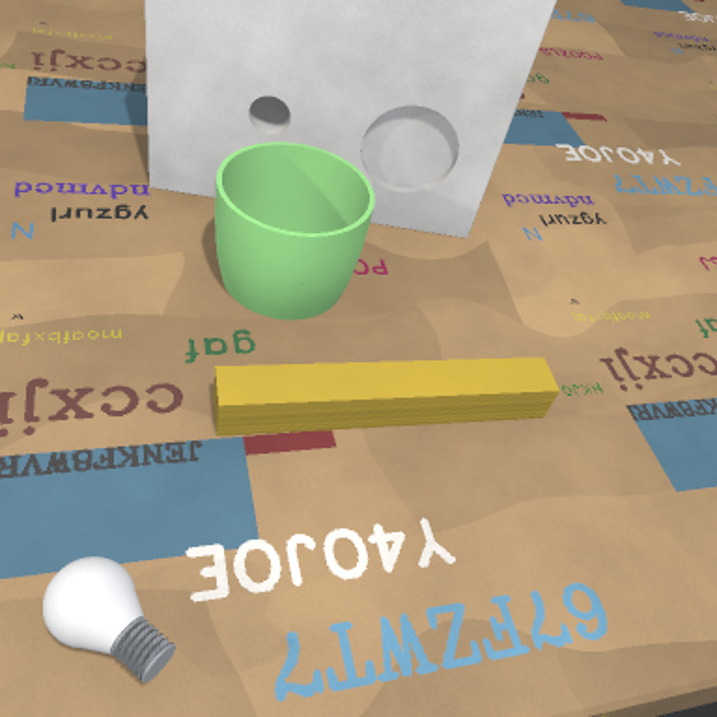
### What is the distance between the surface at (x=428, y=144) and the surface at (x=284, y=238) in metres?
0.10

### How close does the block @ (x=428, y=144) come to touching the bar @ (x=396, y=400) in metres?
0.10

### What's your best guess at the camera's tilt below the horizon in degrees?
46

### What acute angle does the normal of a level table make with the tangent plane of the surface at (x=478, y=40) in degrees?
0

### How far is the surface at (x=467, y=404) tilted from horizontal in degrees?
89

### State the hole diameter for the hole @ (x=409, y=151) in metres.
0.04

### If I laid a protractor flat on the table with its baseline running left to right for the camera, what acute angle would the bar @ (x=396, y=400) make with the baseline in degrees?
12

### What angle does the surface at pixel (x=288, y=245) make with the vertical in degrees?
0

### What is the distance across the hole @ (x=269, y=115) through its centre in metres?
0.02

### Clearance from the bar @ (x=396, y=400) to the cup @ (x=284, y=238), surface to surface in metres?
0.04

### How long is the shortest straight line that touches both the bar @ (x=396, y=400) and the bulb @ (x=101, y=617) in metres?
0.06

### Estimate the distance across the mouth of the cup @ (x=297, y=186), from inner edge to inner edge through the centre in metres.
0.06

